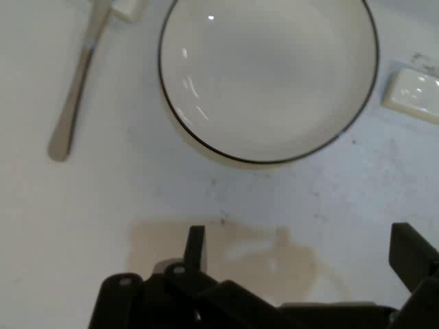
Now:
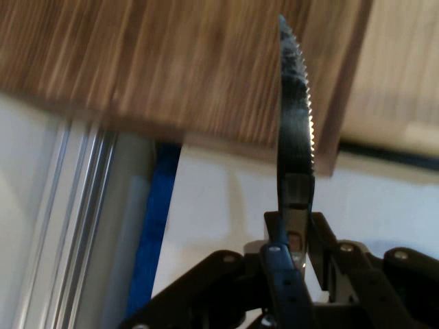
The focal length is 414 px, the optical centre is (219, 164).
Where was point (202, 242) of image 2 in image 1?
out of view
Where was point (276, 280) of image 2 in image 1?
on the gripper
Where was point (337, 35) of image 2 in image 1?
out of view
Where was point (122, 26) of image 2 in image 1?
out of view
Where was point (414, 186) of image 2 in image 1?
out of view
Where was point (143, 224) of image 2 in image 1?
out of view
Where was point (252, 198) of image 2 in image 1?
out of view
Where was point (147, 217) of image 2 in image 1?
out of view
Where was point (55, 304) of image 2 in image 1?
out of view
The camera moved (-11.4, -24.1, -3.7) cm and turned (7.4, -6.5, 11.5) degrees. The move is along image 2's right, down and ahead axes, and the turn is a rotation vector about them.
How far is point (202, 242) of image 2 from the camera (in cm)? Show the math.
Same point in image 1: out of view, so can't triangulate
Depth by eye ≈ 49.2 cm
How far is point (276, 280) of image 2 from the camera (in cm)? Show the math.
Same point in image 1: it moves with the camera, so can't triangulate
Depth by eye ≈ 11.1 cm
